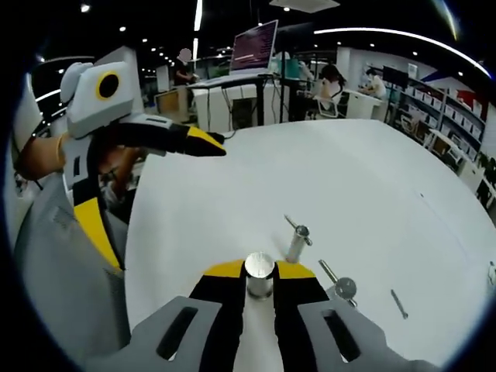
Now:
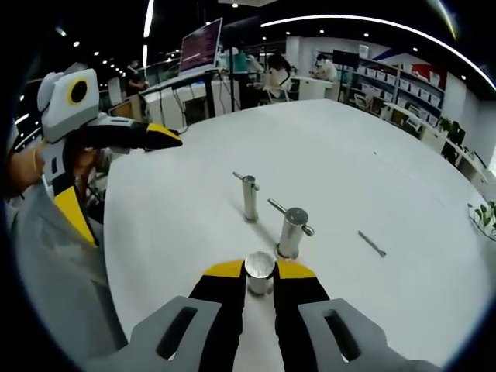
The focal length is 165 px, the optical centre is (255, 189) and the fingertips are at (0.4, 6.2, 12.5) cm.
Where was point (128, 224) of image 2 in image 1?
[155, 225]
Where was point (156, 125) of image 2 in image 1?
[198, 130]
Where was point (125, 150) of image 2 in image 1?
[161, 152]
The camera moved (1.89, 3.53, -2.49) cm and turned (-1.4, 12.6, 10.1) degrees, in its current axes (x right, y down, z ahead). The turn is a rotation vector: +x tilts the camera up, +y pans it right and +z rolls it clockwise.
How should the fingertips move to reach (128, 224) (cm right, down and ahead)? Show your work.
Match in image 1: (155, 225)
Lens distortion: too large to triangulate
Depth ≈ 19.2 cm
Right of the camera ≈ -19.5 cm
Down from the camera ≈ 5.3 cm
From the fingertips = (right, down, depth) − fingertips = (-19.5, 5.3, 19.2) − (0.4, 6.2, 12.5) = (-19.9, -0.9, 6.7) cm
Between the fingers? no
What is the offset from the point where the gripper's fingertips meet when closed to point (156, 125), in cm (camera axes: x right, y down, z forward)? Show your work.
Match in image 1: (198, 130)
Lens distortion: too large to triangulate
Depth ≈ 16.0 cm
Right of the camera ≈ -11.9 cm
Down from the camera ≈ -7.7 cm
From the fingertips = (right, down, depth) − fingertips = (-11.9, -7.7, 16.0) − (0.4, 6.2, 12.5) = (-12.3, -13.9, 3.5) cm
Between the fingers? no
